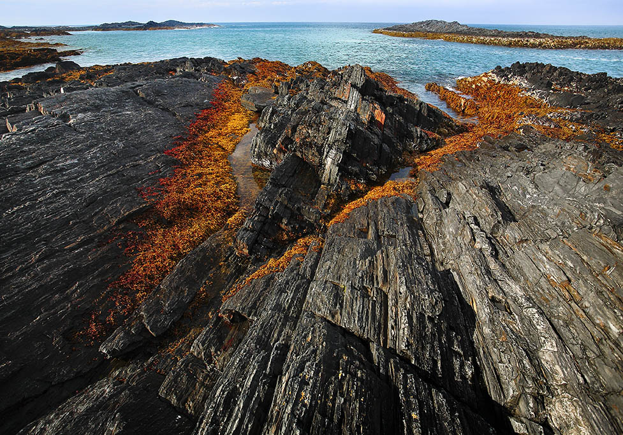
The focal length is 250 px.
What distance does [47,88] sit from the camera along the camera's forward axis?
130ft

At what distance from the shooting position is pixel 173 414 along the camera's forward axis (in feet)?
30.6

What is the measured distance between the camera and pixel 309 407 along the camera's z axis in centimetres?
752

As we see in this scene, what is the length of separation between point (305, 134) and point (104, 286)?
19.5 metres

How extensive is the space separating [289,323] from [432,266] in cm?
787

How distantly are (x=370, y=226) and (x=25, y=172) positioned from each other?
26454 millimetres

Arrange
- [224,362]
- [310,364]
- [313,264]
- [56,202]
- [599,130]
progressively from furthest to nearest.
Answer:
[599,130] → [56,202] → [313,264] → [224,362] → [310,364]

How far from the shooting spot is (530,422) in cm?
832

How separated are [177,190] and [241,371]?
58.8 feet

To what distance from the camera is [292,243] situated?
17.9 meters

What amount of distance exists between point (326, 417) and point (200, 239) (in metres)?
14.5

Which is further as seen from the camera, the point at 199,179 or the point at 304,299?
the point at 199,179

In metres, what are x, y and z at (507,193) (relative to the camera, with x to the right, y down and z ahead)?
(12.83, -1.54, 16.44)

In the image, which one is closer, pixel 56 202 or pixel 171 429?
pixel 171 429

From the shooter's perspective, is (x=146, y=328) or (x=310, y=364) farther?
(x=146, y=328)

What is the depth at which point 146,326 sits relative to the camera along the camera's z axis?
1247 cm

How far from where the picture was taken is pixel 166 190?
22.0m

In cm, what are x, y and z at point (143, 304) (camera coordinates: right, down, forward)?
(-892, 465, 1338)

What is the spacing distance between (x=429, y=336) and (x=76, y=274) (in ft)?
61.9

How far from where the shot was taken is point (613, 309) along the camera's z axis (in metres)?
8.93

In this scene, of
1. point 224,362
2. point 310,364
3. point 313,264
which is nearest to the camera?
point 310,364

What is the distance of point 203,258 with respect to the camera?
16.1 meters

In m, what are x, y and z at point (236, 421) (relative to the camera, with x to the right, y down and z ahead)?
(-2.31, 6.28, 7.72)
